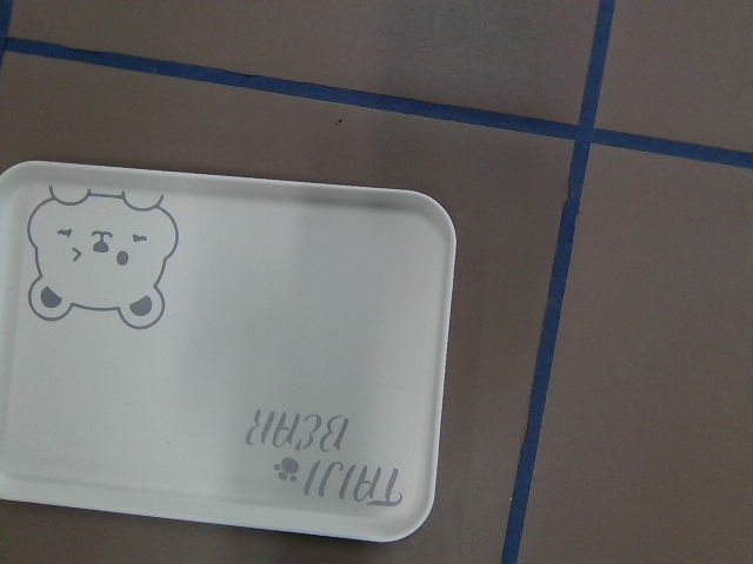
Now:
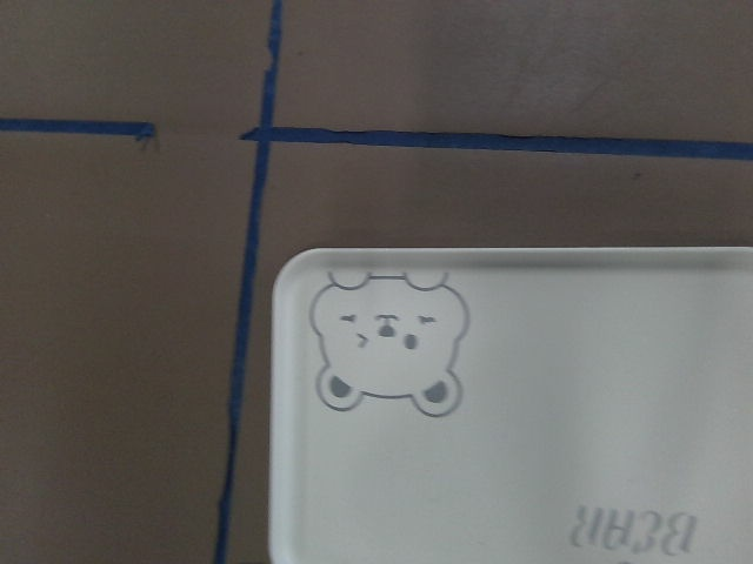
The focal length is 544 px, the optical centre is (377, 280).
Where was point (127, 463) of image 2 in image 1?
out of view
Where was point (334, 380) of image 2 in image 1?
[46, 291]
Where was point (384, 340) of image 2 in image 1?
[97, 255]
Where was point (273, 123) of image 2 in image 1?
[9, 33]
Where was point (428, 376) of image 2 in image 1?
[136, 291]
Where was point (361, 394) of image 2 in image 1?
[71, 305]
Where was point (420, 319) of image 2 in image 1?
[133, 237]
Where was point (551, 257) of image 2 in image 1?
[254, 189]
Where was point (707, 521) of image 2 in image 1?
[359, 424]
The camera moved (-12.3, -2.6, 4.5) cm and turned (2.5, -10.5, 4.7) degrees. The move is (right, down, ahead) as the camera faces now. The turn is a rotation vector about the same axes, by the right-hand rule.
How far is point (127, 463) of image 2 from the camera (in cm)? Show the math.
Match in image 1: out of view, so can't triangulate
Estimated depth: about 38.9 cm
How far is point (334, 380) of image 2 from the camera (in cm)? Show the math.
Match in image 1: (46, 291)
Lens distortion: small
Corrected for the turn = (46, 291) rotated by (-2.5, 10.5, -4.7) degrees = (172, 334)
Parallax in x = 172 - 334 = -162 px
Pixels from centre = 172 - 377 = -205 px
Depth = (focal length * move right - pixels from centre * move ahead) / parallax = (544 * (-12.3) - (-205) * 4.5) / (-162) = (-6691.2 - (-922.5)) / (-162) = -5768.7 / (-162) = 35.6 cm
